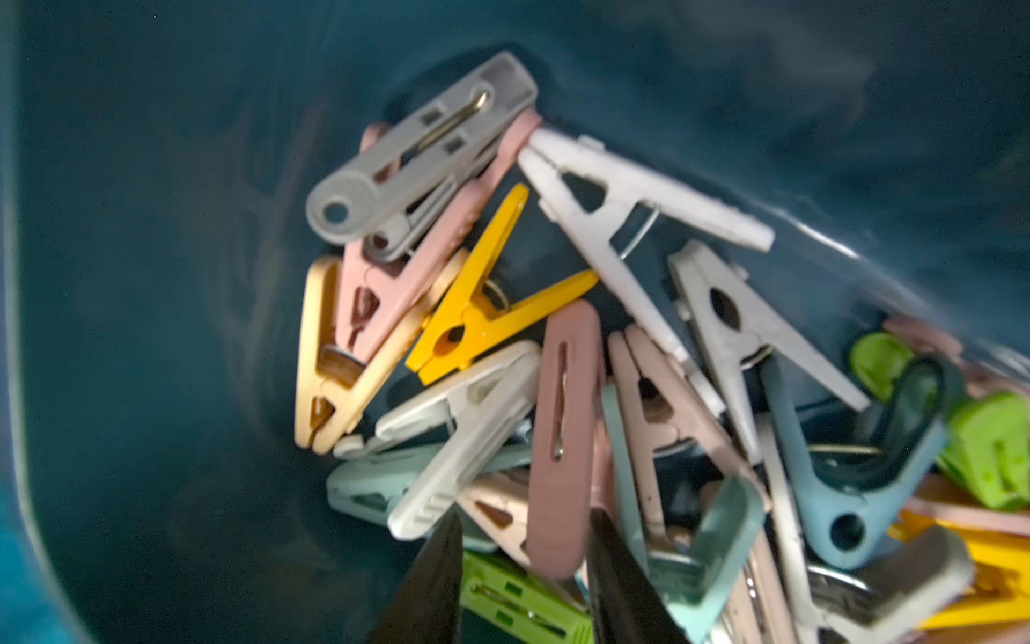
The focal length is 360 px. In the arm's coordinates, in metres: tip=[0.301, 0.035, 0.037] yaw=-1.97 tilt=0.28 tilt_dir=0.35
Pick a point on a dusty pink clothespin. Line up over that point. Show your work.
Dusty pink clothespin: pixel (563, 445)
Spot straight below the gripper: (528, 504)
Gap right in the image ≈ 0.010 m
Gap up in the image ≈ 0.026 m
Image right, in the arm's axes = (cos(yaw), sin(yaw)) = (cos(-1.97), sin(-1.97)) = (-0.389, -0.921)
Image up, in the arm's axes = (-sin(yaw), cos(yaw)) = (0.921, -0.389)
Move = gap right * image right + gap up * image up = 0.010 * (-0.389, -0.921) + 0.026 * (0.921, -0.389) = (0.020, -0.019) m
Target = tip + move = (0.301, 0.035) + (0.020, -0.019) = (0.321, 0.016) m
Length of the move = sqrt(0.020^2 + (-0.019)^2) = 0.028 m
Lined up already (within 0.02 m)? 0.028 >= 0.02, so no
